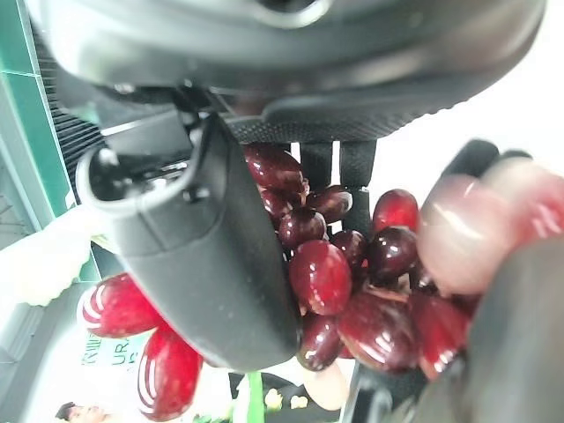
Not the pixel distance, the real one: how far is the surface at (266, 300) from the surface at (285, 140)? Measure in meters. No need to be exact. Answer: 0.05 meters.
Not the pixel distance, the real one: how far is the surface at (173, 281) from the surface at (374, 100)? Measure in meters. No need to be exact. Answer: 0.06 meters.
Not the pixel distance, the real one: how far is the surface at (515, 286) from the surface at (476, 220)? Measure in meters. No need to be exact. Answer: 0.02 meters.
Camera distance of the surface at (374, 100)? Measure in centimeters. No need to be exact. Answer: 5 centimeters.
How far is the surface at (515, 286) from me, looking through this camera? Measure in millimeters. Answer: 66 millimeters.
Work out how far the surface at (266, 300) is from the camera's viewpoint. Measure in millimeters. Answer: 75 millimeters.
